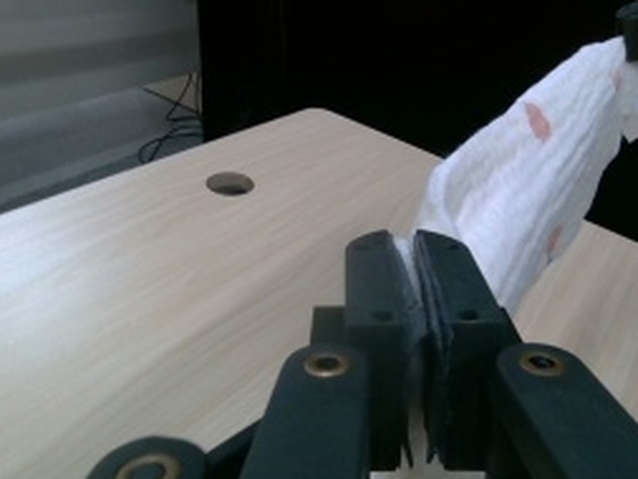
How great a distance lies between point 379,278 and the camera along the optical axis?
91mm

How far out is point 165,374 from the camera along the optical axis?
36.6 cm

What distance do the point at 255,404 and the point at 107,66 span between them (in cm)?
158.0

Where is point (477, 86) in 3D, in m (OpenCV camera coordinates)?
(0.353, -0.338, 1.196)

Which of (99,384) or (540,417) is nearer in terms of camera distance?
(540,417)

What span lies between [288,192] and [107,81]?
1.353m

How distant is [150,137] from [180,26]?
396 mm

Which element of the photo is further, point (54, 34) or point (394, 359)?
point (54, 34)

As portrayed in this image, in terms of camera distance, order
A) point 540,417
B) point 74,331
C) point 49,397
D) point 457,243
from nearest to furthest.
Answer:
point 540,417, point 457,243, point 49,397, point 74,331

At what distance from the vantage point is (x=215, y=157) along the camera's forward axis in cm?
62.0

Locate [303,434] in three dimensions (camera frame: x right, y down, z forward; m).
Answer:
(-0.002, 0.021, 0.059)

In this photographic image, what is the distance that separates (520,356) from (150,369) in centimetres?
33.5

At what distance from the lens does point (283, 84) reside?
1.482 m

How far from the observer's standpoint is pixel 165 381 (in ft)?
1.184

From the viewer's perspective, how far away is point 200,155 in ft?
2.029

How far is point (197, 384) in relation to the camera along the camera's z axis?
361mm

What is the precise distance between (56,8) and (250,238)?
51.56 inches

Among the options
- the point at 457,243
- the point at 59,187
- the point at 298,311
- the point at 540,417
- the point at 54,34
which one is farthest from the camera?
the point at 59,187

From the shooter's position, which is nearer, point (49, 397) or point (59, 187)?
point (49, 397)

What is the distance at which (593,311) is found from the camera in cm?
47.2

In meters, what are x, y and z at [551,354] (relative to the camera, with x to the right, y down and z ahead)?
(0.031, 0.015, 0.071)

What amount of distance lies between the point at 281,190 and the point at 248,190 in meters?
0.034

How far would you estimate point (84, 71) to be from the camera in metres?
1.629
